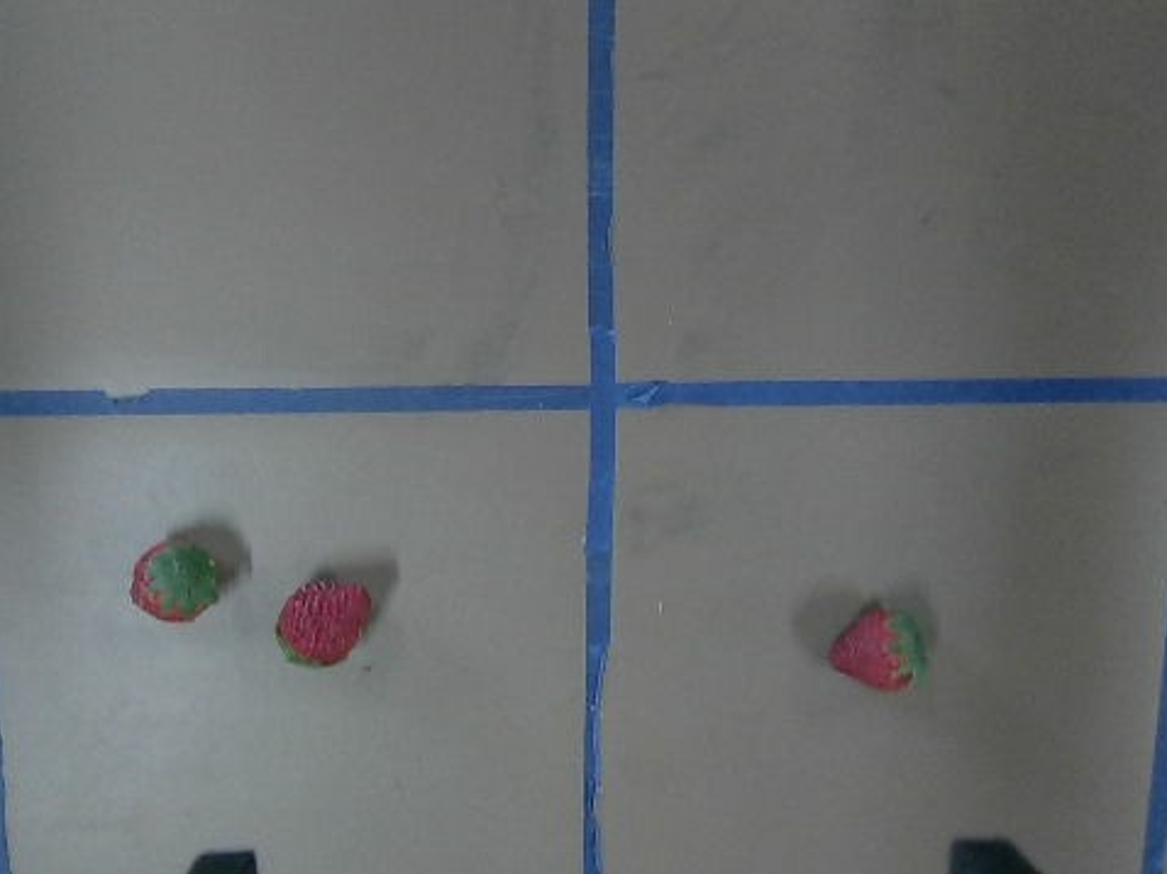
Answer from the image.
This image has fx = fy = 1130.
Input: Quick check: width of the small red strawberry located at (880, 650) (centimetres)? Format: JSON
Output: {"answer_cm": 3.1}
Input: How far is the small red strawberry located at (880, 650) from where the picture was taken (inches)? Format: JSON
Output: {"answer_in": 17.2}
